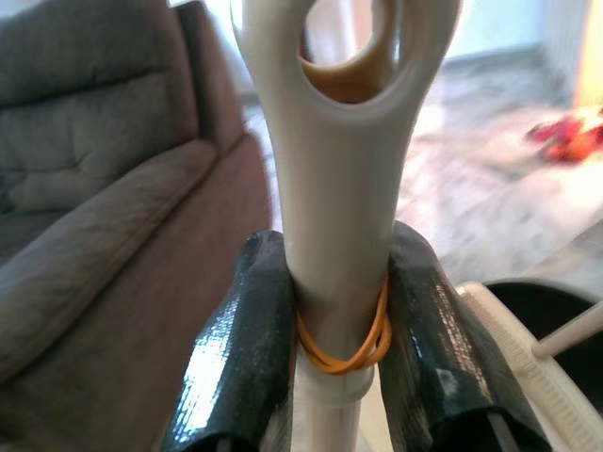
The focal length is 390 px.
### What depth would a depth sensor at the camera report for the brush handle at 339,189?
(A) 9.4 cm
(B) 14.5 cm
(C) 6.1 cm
(C) 6.1 cm

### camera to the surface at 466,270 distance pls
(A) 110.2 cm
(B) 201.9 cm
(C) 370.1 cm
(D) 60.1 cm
(A) 110.2 cm

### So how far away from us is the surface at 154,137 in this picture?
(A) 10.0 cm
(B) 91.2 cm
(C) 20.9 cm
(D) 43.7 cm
(B) 91.2 cm

